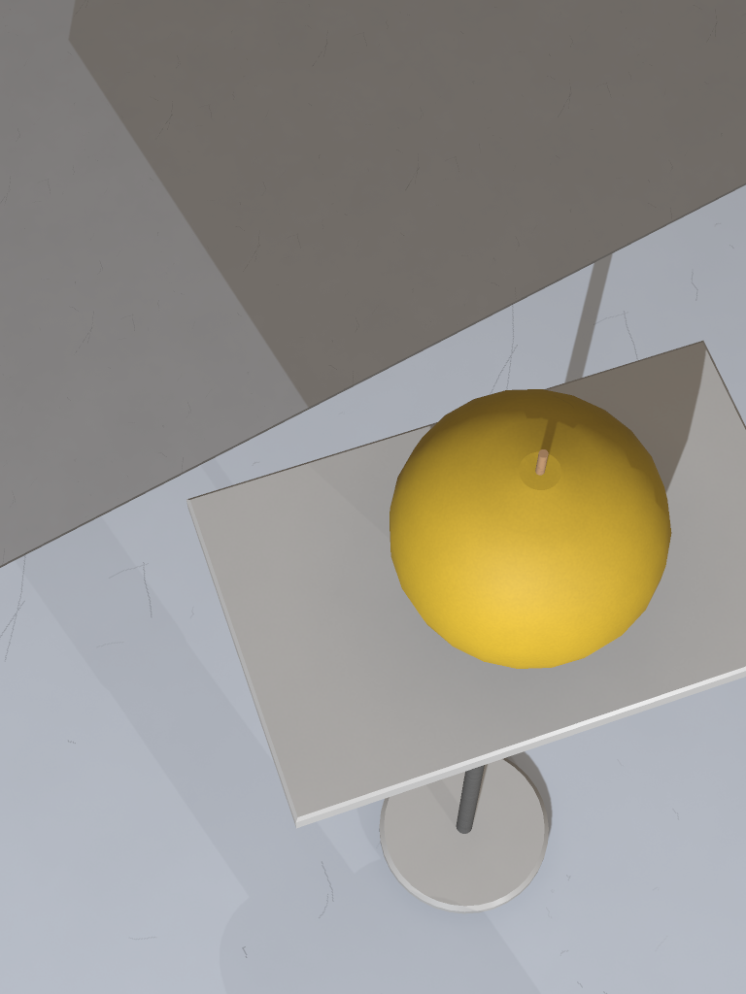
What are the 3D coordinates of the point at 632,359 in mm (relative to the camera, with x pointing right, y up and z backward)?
(130, 69, -930)

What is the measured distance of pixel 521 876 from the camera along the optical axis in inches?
31.84

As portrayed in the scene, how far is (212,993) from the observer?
2.606 ft

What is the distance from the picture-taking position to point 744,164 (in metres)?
1.858

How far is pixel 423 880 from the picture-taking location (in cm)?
80.8

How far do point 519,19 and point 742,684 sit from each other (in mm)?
1228

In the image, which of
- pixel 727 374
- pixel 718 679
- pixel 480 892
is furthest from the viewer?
pixel 727 374

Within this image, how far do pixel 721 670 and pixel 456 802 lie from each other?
0.300m

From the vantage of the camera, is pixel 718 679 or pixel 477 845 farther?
pixel 477 845

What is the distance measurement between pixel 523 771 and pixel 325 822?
0.091 metres

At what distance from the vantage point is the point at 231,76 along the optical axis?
190.2 centimetres

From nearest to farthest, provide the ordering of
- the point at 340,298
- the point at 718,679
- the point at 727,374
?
the point at 718,679
the point at 727,374
the point at 340,298

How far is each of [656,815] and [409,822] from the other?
111 mm

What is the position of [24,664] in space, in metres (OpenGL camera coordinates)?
(-0.161, -0.078, -0.858)

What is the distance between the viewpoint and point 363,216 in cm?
182.9

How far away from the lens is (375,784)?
1.730ft

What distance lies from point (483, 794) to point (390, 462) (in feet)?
0.964

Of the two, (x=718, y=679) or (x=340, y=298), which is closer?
(x=718, y=679)

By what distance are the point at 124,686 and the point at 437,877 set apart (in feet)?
0.554

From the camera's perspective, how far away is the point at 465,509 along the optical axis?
490 mm

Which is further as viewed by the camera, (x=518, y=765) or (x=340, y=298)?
(x=340, y=298)

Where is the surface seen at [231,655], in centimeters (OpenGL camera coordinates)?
(-6.6, -7.4, -86.1)

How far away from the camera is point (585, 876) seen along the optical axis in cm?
81.7
